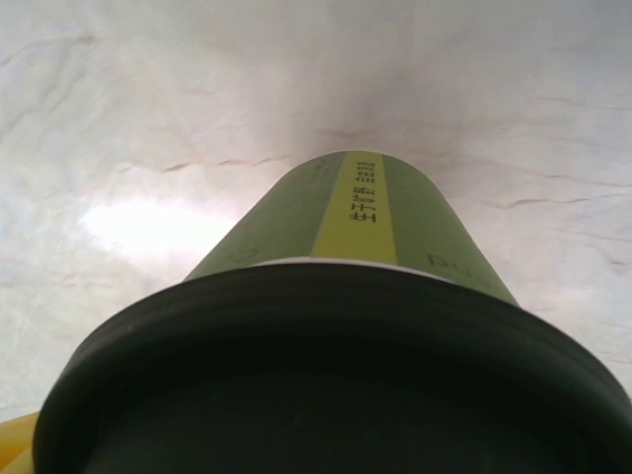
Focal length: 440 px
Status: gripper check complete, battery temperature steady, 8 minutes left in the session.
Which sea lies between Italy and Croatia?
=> The Adriatic Sea
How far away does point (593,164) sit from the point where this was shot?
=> about 16.2 cm
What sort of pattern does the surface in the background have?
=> It has a marble-like pattern with thin reddish-brown veins on a pale background.
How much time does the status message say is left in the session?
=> The status message says 8 minutes are left in the session.
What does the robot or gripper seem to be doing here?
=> It seems to be reaching toward or handling a container on a marbled surface.
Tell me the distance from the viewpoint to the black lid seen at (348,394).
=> about 4.3 cm
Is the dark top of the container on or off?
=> It's on
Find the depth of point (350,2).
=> about 14.8 cm
